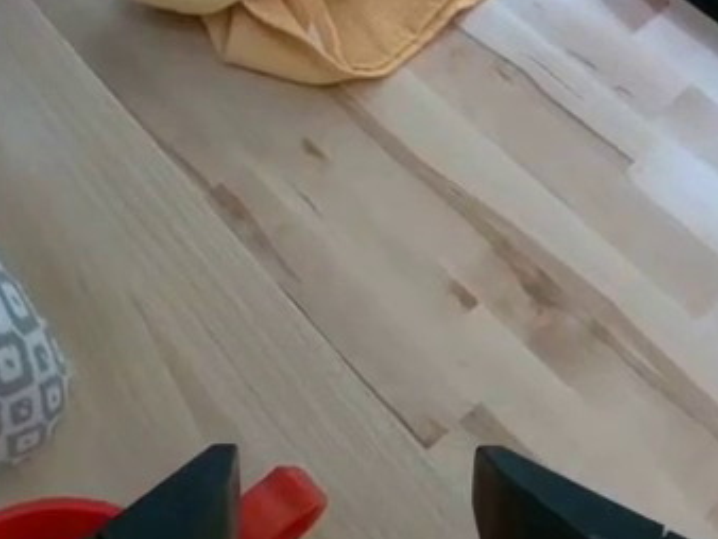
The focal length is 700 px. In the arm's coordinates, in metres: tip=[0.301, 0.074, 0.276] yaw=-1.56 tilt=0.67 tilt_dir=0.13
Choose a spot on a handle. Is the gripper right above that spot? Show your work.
Handle: at (285, 499)
Spot straight below the gripper: (379, 530)
Offset right in the image ~ -0.023 m
Offset up in the image ~ 0.003 m
Image right, in the arm's axes = (cos(yaw), sin(yaw)) = (cos(-1.56), sin(-1.56)) = (0.011, -1.000)
Image up, in the arm's axes = (-sin(yaw), cos(yaw)) = (1.000, 0.011)
Move = offset right * image right + offset up * image up = -0.023 * (0.011, -1.000) + 0.003 * (1.000, 0.011) = (0.003, 0.023) m
New position = tip + move = (0.301, 0.074) + (0.003, 0.023) = (0.304, 0.097) m
Distance to move = sqrt(0.003**2 + 0.023**2) = 0.023 m
Lined up (within 0.02 m)? 0.023 >= 0.02, so no
